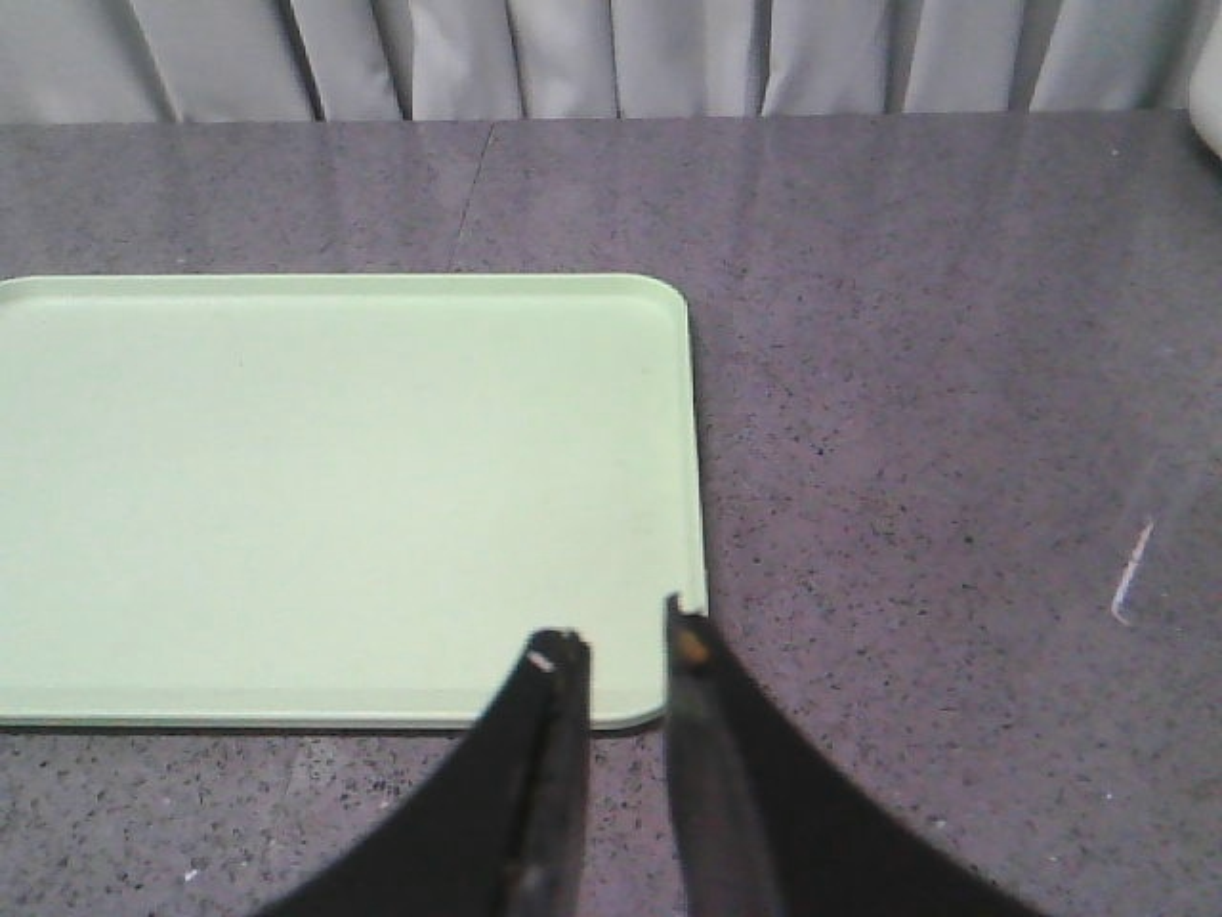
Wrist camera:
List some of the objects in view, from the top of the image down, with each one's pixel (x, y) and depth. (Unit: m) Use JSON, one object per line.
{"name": "gray curtain", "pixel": [60, 60], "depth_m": 0.673}
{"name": "light green tray", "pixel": [329, 501], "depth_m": 0.382}

